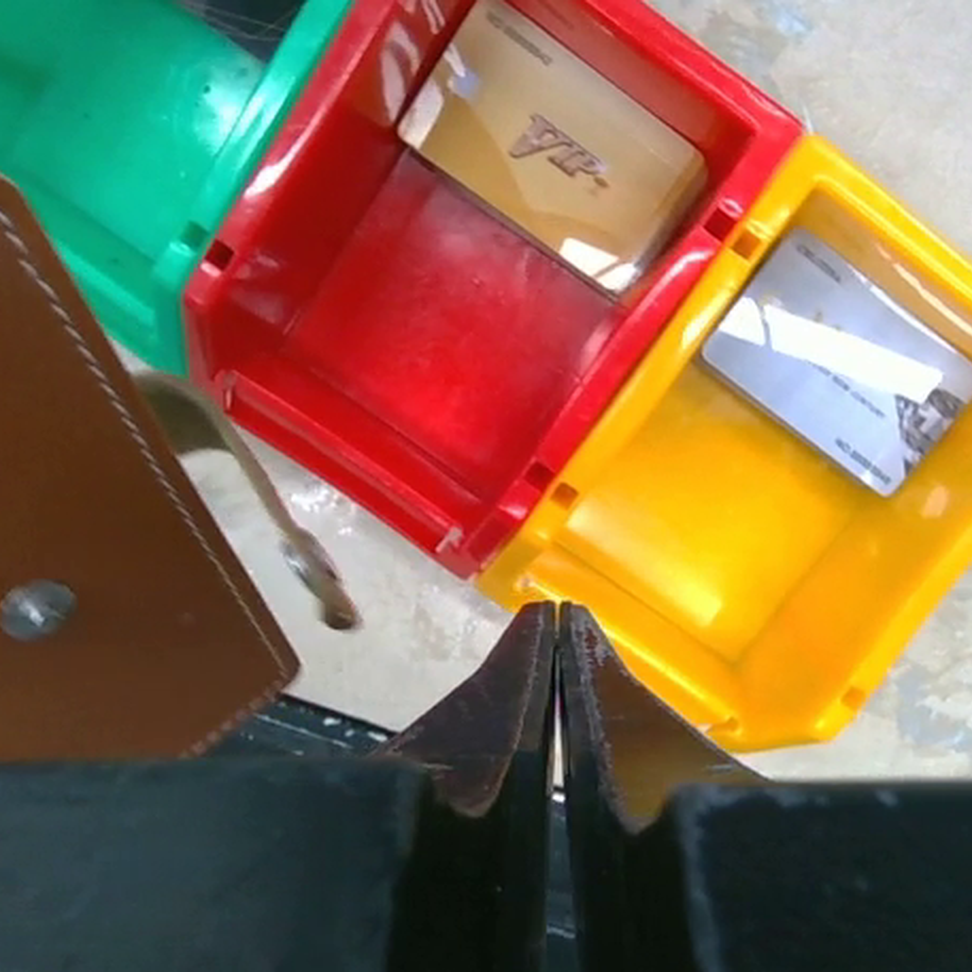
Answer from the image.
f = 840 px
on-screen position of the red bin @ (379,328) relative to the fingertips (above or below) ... above
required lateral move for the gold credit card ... left
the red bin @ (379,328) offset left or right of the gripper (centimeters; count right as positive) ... -7
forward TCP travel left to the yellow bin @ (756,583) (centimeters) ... 11
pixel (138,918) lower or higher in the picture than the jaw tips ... lower
